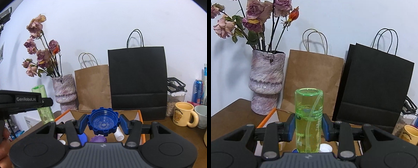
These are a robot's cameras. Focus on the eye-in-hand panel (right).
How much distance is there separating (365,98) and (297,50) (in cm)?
30.3

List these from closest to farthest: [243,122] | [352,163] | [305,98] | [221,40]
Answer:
1. [352,163]
2. [305,98]
3. [243,122]
4. [221,40]

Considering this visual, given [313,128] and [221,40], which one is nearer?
[313,128]

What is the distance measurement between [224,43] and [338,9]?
562mm

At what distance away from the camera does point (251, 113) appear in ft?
1.51

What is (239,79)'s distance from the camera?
565 mm

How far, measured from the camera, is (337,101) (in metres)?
0.48

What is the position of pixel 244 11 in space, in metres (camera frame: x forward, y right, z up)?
(0.480, -0.327, 0.344)

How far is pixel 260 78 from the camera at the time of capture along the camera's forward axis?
41.4 centimetres

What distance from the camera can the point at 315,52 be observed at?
0.46 meters

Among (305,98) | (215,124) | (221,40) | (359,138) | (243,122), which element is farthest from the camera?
(221,40)

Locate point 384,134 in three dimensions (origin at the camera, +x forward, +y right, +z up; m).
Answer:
(0.080, 0.051, -0.036)

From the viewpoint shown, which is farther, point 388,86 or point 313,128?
point 388,86

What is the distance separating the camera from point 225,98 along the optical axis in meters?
0.60

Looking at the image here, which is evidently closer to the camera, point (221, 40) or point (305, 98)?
point (305, 98)

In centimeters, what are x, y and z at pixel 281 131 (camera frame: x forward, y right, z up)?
(9.8, -2.6, -3.8)

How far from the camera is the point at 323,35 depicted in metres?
0.47

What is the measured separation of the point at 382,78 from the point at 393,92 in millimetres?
72

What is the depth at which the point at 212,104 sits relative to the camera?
620 mm

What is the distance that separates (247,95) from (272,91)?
0.23m

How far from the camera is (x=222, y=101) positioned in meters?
0.60

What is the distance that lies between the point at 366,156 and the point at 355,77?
380mm

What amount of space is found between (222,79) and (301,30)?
0.48 metres
